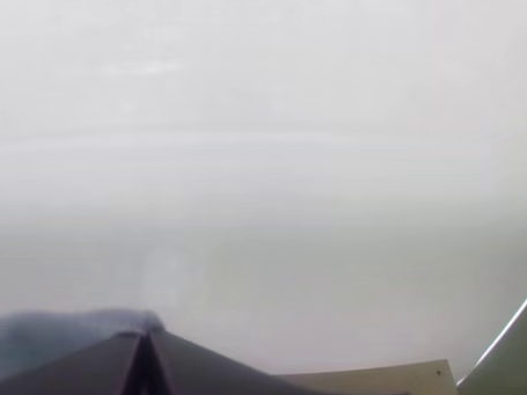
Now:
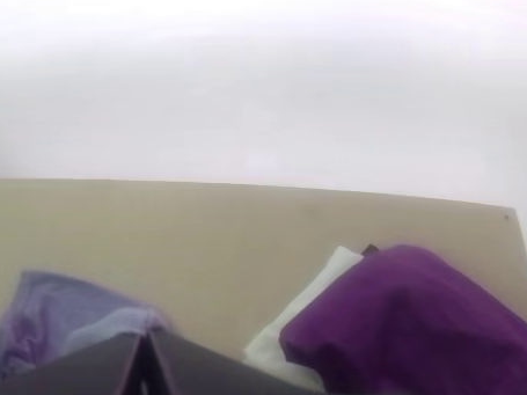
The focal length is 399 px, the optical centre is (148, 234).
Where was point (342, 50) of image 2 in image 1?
[263, 224]
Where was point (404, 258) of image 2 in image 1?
out of view
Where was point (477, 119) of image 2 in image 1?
[410, 273]
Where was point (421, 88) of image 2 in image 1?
[349, 254]
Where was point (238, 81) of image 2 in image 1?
[141, 259]
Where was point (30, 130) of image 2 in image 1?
out of view
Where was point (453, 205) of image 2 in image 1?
[383, 377]
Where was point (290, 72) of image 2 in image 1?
[201, 249]
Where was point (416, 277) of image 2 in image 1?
out of view
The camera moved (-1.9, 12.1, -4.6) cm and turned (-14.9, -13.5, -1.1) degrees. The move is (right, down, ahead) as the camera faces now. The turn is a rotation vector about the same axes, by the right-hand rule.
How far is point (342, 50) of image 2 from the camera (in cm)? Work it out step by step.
In image 1: (263, 224)
Lens distortion: too large to triangulate
Depth ~ 43.1 cm
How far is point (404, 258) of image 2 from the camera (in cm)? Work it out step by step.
In image 1: out of view, so can't triangulate
Depth ~ 30.7 cm
